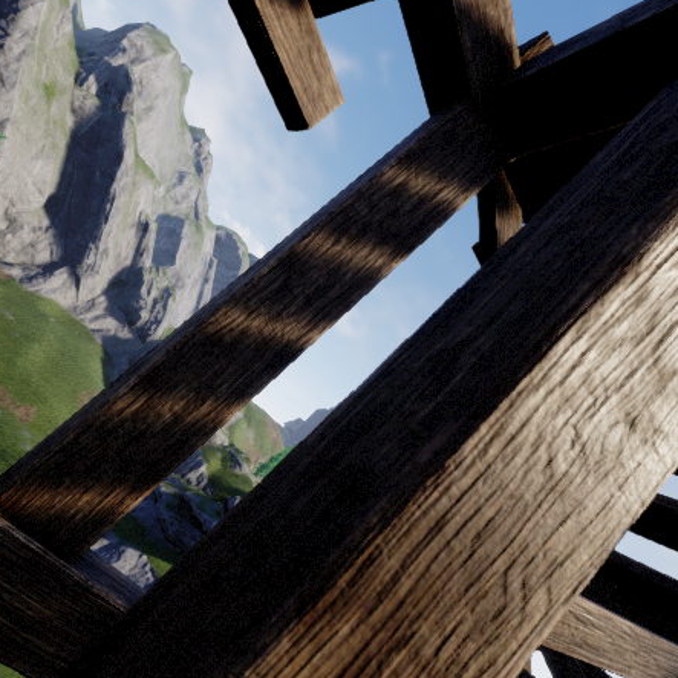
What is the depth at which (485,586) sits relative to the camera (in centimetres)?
57

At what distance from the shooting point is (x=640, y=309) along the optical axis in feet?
2.17

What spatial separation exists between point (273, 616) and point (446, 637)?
8.9 inches

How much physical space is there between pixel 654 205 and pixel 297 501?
1.98ft

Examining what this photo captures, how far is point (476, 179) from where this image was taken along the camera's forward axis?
2.36 metres

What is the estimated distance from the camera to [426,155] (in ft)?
7.25

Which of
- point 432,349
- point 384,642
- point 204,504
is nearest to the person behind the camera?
point 384,642

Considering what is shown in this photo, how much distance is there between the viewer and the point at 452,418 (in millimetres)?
557

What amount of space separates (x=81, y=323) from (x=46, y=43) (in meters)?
40.2

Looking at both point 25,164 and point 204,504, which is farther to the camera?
point 25,164

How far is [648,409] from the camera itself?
69 cm

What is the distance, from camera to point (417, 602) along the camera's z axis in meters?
0.52

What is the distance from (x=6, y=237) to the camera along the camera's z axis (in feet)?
232

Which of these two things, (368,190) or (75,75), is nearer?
(368,190)

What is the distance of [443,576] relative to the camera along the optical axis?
0.54m

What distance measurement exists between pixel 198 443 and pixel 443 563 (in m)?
1.44

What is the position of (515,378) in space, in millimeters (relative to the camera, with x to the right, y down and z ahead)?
(199, 48, 570)

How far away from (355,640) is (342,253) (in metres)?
1.69

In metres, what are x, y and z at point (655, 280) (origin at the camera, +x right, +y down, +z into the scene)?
(0.41, -0.07, 0.67)

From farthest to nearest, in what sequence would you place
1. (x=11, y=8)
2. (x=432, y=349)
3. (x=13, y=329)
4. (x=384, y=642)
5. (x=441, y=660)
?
1. (x=11, y=8)
2. (x=13, y=329)
3. (x=432, y=349)
4. (x=441, y=660)
5. (x=384, y=642)

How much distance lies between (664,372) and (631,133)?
18.3 inches

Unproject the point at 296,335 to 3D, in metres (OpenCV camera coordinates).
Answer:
(-0.18, -0.01, 1.98)

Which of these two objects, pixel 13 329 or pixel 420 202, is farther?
pixel 13 329
